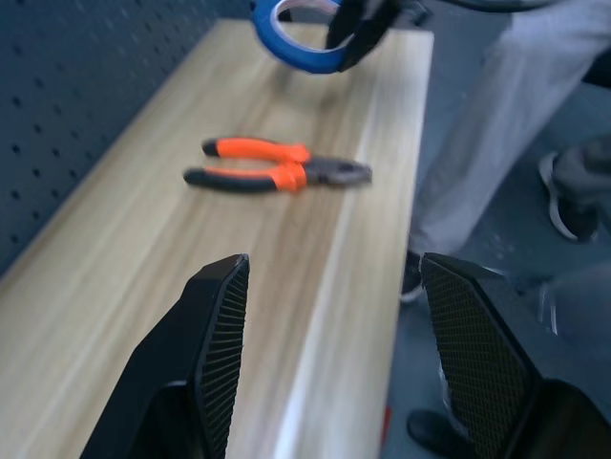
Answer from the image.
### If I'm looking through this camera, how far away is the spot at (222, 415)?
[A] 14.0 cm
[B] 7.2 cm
[B] 7.2 cm

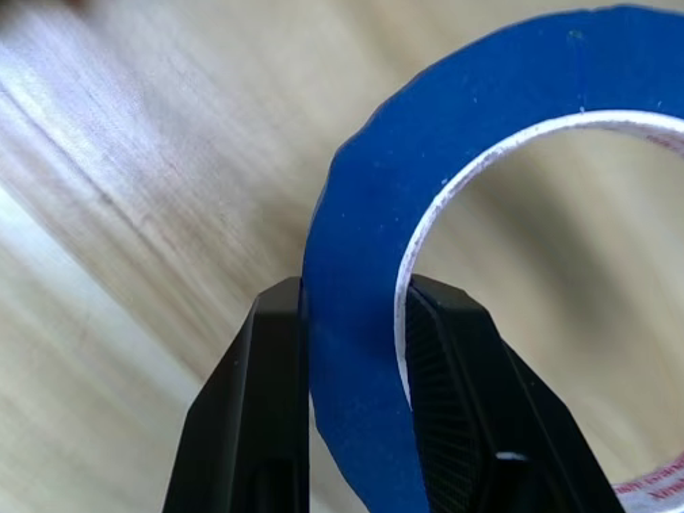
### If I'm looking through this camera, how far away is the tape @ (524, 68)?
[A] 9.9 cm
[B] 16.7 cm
[A] 9.9 cm

